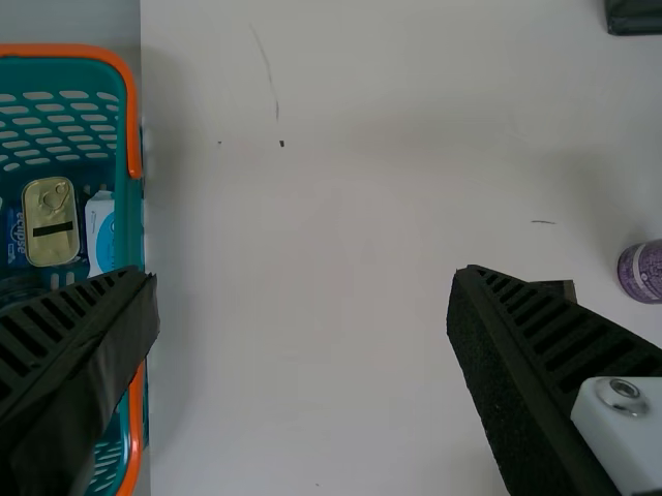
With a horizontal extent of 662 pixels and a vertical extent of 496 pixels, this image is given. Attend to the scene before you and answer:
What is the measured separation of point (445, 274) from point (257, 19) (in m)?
0.313

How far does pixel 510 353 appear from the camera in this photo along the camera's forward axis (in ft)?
0.264

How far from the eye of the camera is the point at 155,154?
0.372 m

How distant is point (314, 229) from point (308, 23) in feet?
0.705

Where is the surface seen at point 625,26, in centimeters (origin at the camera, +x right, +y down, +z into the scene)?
(30.1, -22.1, 40.9)

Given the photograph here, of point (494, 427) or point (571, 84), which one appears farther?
point (571, 84)

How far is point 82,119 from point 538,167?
46.5 cm

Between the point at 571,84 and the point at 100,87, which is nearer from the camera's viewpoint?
the point at 100,87

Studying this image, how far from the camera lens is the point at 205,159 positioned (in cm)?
37.3

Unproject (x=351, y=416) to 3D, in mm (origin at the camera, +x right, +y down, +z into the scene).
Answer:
(17, 147, 338)

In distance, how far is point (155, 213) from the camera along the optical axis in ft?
1.186

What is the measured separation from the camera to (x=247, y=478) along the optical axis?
324 millimetres

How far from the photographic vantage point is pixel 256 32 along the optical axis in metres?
0.401

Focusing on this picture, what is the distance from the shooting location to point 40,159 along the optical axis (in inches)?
18.61

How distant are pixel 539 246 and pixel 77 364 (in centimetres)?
38.7

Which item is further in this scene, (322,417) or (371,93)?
(371,93)

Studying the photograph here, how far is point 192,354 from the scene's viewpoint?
1.116 ft

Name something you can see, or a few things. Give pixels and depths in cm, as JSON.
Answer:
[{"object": "gold-lidded tin", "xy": [50, 222], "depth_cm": 44.2}]
